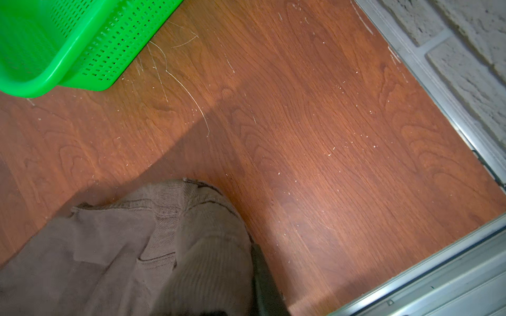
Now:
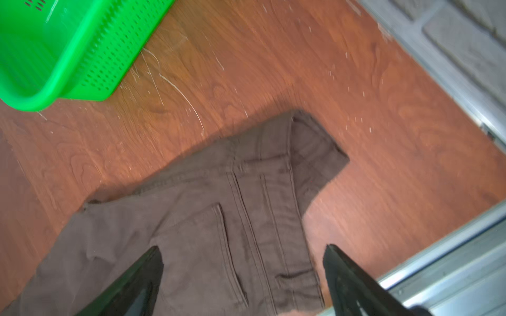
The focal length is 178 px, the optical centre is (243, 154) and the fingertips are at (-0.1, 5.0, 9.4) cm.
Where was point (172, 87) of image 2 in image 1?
[178, 85]
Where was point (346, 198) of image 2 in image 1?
[347, 211]
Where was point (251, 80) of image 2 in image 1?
[262, 86]
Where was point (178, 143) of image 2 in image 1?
[181, 143]
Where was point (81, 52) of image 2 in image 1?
[86, 40]
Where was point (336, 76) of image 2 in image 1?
[345, 91]
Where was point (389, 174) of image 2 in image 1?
[389, 190]
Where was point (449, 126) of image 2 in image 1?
[446, 149]
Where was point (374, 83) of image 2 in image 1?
[381, 102]
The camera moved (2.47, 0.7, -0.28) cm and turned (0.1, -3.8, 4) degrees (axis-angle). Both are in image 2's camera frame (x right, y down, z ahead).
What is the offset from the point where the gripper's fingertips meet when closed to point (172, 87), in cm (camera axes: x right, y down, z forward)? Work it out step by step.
Match in image 1: (178, 85)
Lens distortion: small
With the camera's turn undone = (178, 85) rotated by (-0.1, 3.8, -4) degrees = (187, 91)
Parallax in x = 187 - 172 = 15 px
Pixels from centre = 187 - 243 = -56 px
Depth = (focal length * move right - pixels from centre * move ahead) / parallax = (178 * 2.47 - (-56) * (-0.28)) / 15 = (439.66 - 15.68) / 15 = 423.98 / 15 = 28.3 cm
Right of the camera ≈ -11.3 cm
Down from the camera ≈ -10.0 cm
From the fingertips = (right, down, depth) - fingertips = (-11.3, -10.0, 28.3) - (-0.1, 5.0, 9.4) = (-11.2, -15.0, 18.9) cm
Between the fingers? no
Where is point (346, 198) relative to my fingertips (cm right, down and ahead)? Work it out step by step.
Match in image 1: (347, 211)
Lens distortion: small
With the camera's turn undone = (347, 211) rotated by (-0.1, 3.8, -4) degrees = (368, 206)
Parallax in x = 368 - 346 = 22 px
Pixels from centre = 368 - 243 = 125 px
Depth = (focal length * move right - pixels from centre * move ahead) / parallax = (178 * 2.47 - 125 * (-0.28)) / 22 = (439.66 - (-35)) / 22 = 474.66 / 22 = 21.6 cm
Right of the camera ≈ 12.5 cm
Down from the camera ≈ 5.1 cm
From the fingertips = (right, down, depth) - fingertips = (12.5, 5.1, 21.6) - (-0.1, 5.0, 9.4) = (12.6, 0.1, 12.2) cm
Between the fingers? no
